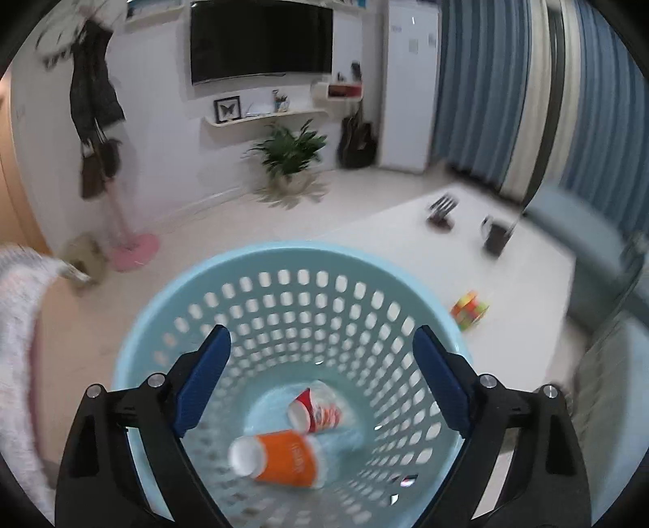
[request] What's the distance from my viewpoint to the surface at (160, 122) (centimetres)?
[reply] 110.6 centimetres
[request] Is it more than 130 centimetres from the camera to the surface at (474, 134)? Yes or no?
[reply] yes
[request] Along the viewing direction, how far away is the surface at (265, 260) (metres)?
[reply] 0.232 metres
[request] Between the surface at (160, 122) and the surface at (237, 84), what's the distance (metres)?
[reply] 0.565 metres
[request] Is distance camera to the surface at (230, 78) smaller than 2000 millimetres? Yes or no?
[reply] yes
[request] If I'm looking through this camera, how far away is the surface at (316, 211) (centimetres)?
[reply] 159.0 centimetres
